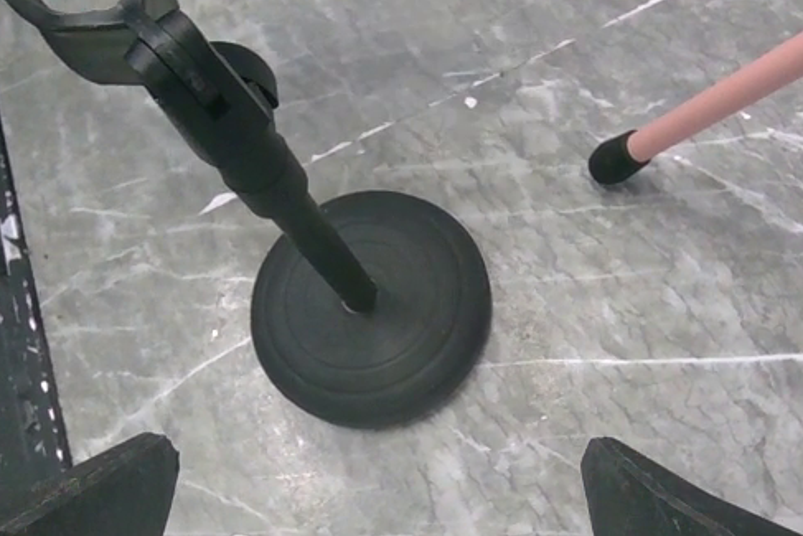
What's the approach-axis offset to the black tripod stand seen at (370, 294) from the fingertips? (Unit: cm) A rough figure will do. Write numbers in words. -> Fifteen centimetres
